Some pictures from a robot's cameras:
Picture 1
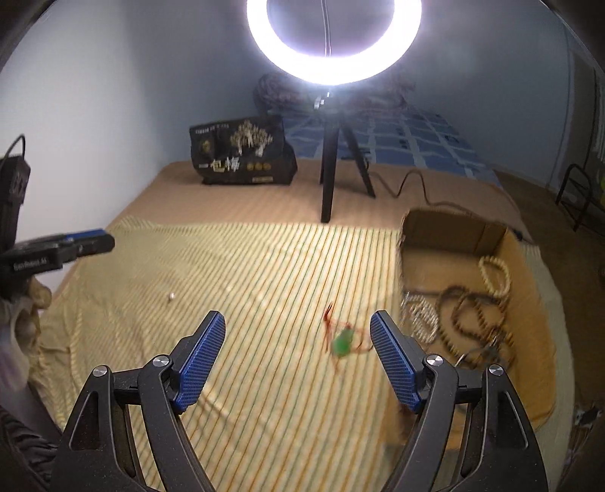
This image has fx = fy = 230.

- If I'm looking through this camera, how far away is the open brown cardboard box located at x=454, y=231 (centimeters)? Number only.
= 26.1
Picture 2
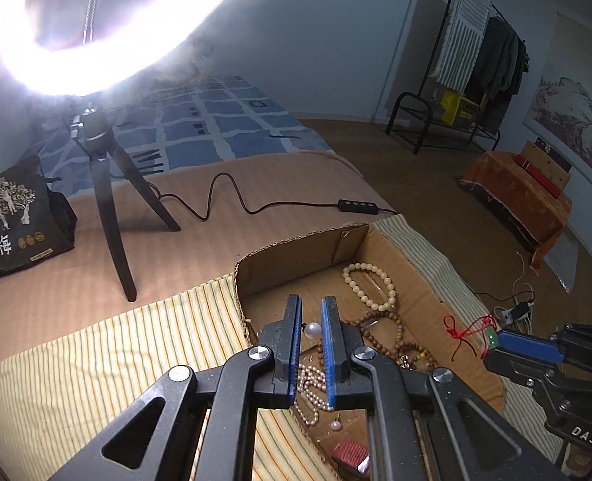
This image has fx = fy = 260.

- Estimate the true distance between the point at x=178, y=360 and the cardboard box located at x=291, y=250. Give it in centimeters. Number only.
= 15.6
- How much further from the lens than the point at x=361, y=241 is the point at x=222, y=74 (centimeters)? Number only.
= 89.1
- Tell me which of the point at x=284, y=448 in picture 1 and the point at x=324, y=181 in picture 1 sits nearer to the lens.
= point at x=284, y=448 in picture 1
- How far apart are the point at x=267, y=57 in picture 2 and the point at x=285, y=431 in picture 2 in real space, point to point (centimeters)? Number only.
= 162.9
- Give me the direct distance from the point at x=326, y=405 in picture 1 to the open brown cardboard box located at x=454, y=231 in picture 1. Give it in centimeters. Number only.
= 26.3
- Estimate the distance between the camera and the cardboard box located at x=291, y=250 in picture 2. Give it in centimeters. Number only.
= 25.2
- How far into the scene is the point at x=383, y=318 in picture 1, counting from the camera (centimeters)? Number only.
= 10.1
